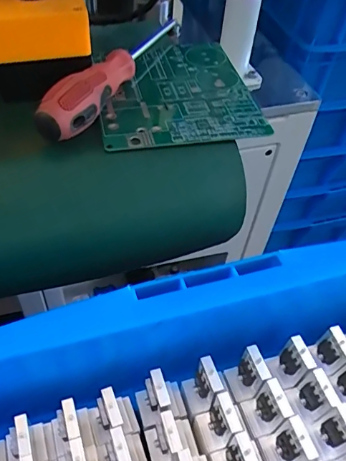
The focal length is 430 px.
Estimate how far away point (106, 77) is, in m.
0.325
